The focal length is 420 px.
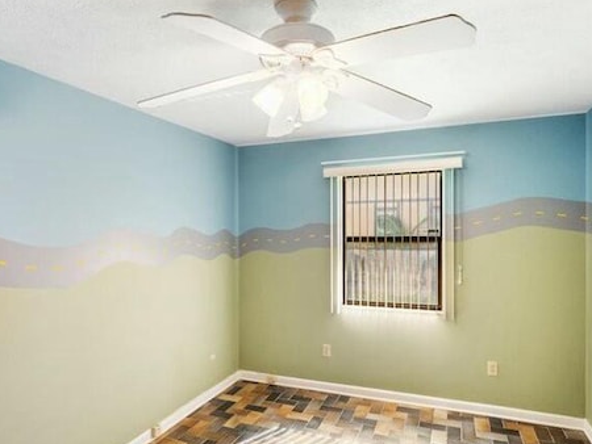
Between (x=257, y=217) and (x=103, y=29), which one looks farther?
(x=257, y=217)

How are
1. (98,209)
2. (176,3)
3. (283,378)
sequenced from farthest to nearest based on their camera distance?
(283,378) → (98,209) → (176,3)

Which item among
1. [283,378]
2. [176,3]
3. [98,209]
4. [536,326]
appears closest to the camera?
[176,3]

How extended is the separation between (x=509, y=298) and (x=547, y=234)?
0.58 meters

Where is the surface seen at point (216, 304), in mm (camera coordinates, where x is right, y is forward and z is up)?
(-742, 3884, -774)

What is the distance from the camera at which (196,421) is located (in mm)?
3277

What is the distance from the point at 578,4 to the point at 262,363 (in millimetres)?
3629

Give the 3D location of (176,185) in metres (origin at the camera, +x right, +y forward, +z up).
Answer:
(-0.96, 3.38, 0.28)

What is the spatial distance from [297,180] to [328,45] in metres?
2.55

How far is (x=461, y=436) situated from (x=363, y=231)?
1.78 m

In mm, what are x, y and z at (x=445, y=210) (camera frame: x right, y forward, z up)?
(1245, 3477, 88)

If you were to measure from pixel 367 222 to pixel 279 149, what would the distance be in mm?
1123

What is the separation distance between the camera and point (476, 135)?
3415 mm

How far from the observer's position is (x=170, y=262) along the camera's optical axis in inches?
130

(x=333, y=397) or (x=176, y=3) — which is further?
(x=333, y=397)

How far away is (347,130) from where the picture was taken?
366 cm

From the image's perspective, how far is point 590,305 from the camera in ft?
10.0

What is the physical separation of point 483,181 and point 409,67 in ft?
5.03

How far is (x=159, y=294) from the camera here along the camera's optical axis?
3.18 m

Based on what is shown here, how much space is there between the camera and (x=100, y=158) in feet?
8.90

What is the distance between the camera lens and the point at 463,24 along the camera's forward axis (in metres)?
1.20

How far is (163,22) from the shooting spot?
1.80m

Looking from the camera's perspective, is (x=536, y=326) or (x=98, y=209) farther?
(x=536, y=326)
